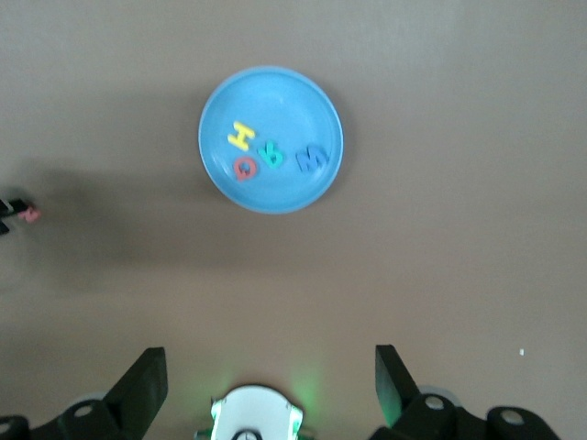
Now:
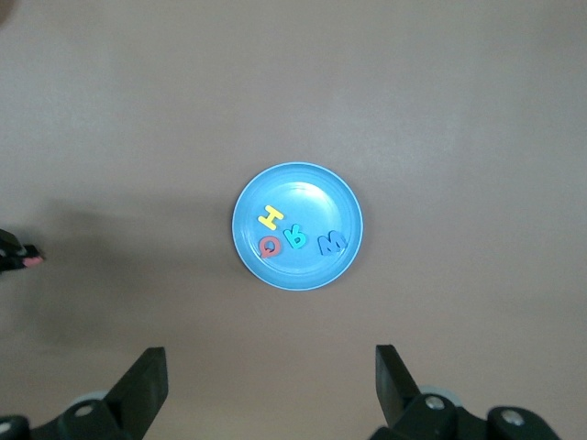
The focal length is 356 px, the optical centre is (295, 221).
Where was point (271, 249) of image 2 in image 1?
[247, 171]
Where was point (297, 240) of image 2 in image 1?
[273, 159]
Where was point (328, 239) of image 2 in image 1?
[307, 155]
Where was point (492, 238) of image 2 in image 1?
[496, 138]
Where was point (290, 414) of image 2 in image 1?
[288, 326]
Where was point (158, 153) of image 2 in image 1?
[105, 73]
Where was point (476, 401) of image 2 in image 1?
[472, 305]
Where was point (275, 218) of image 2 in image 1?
[246, 136]
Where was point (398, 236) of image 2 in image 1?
[386, 145]
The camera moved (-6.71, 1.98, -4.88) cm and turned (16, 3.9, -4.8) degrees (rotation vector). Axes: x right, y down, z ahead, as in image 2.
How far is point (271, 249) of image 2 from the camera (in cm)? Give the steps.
Same point in image 1: (247, 171)
Lens distortion: small
With the camera's turn undone = (247, 171) rotated by (-16, -3.9, 4.8) degrees = (222, 266)
Shift in x = 222 - 271 = -49 px
Pixels from centre = 222 - 295 = -73 px
Depth = (focal length * move right - pixels from centre * move ahead) / shift = (356 * (-6.71) - (-73) * (-4.88)) / (-49) = (-2388.76 - 356.24) / (-49) = -2745 / (-49) = 56.0 cm
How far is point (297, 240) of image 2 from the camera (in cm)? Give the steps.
Same point in image 1: (273, 159)
Lens distortion: small
With the camera's turn undone = (273, 159) rotated by (-16, -3.9, 4.8) degrees = (250, 256)
Shift in x = 250 - 297 = -47 px
Pixels from centre = 250 - 295 = -45 px
Depth = (focal length * move right - pixels from centre * move ahead) / shift = (356 * (-6.71) - (-45) * (-4.88)) / (-47) = (-2388.76 - 219.6) / (-47) = -2608.36 / (-47) = 55.5 cm
